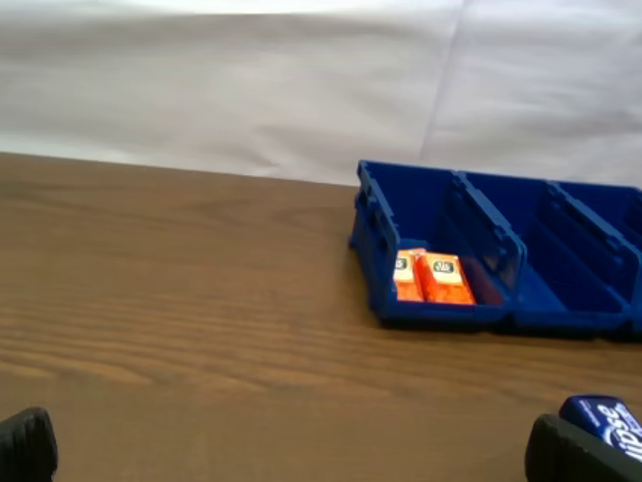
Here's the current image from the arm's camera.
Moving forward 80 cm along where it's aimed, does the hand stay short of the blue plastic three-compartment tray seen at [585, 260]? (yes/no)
no
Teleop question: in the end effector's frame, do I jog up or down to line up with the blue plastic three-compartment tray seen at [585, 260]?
Move down.
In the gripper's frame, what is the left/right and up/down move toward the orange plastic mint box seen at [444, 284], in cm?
Move the gripper 11.5 cm right and 12.0 cm down.
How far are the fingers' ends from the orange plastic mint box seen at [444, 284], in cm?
33.0 cm.
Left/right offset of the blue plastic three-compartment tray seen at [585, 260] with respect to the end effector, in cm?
I'd say 24.5 cm right.
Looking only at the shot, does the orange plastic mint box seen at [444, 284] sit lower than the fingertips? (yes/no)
No.
